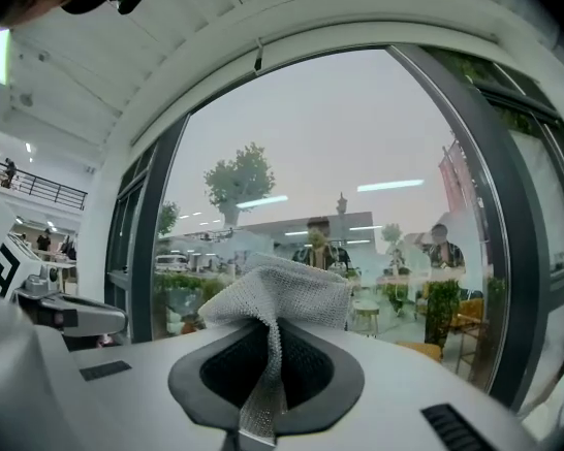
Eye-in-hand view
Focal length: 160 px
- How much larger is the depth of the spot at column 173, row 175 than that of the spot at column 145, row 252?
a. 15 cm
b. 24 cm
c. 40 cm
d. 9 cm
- b. 24 cm
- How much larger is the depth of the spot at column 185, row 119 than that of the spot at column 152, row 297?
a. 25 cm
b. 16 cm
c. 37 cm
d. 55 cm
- c. 37 cm
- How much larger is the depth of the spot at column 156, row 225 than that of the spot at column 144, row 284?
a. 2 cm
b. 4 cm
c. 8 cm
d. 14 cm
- d. 14 cm
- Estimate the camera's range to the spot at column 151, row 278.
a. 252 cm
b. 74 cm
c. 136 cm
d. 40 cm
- b. 74 cm
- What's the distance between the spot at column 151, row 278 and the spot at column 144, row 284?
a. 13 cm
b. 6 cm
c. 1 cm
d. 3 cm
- b. 6 cm
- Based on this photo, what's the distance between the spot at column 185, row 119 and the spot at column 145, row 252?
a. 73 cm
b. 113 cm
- b. 113 cm
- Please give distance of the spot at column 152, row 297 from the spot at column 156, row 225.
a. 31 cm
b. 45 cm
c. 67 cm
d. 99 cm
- b. 45 cm
